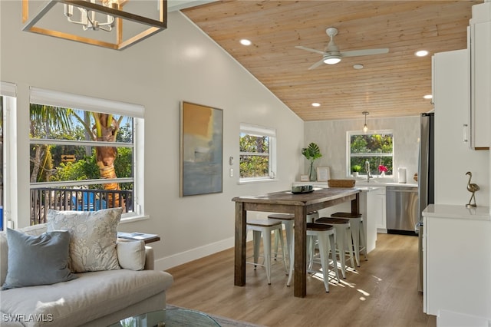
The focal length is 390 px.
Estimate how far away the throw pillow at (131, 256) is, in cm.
298.2
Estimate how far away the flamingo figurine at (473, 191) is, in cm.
325.2
